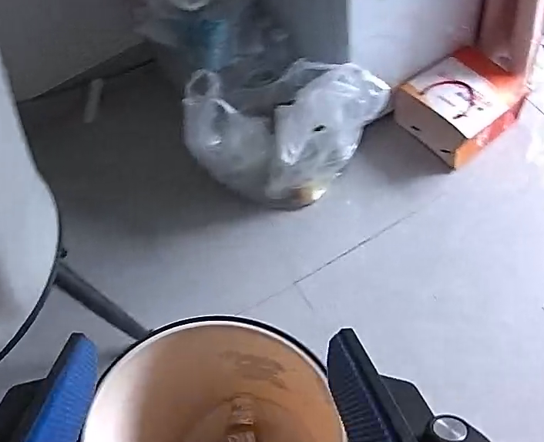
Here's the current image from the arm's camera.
Which has more distance from the camera: the surface at <193, 328> or the surface at <260, 133>?
[A] the surface at <193, 328>
[B] the surface at <260, 133>
[B]
The surface at <94, 18> and the surface at <350, 134>: which is further from the camera?
[A] the surface at <350, 134>
[B] the surface at <94, 18>
[B]
Can you tell me whether the surface at <442, 202> or the surface at <93, 80> is closer to the camera?
[A] the surface at <93, 80>
[B] the surface at <442, 202>
[B]
How far back from the lens is the surface at <281, 315>?
[A] 2209mm
[B] 1366mm
[C] 844mm
[D] 522mm
[C]
Measure the straight-line distance from the surface at <260, 133> to the surface at <193, 328>.
[A] 1298mm
[B] 823mm
[C] 331mm
[D] 522mm
[D]
How long would a straight line from the surface at <281, 315> to the surface at <442, 202> be?
[A] 409mm
[B] 854mm
[C] 1782mm
[D] 196mm
[A]
Estimate how far the surface at <93, 80> lies from the surface at <94, 18> in the physical scene.
[A] 307mm
[B] 189mm
[B]
